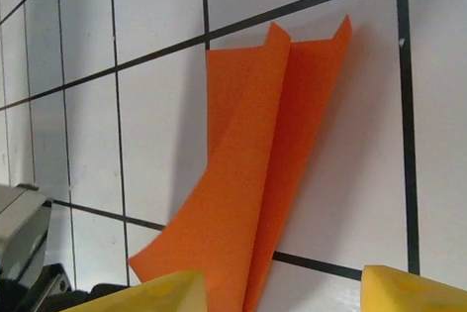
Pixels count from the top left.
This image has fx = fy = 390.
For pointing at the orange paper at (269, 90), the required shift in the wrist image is up.
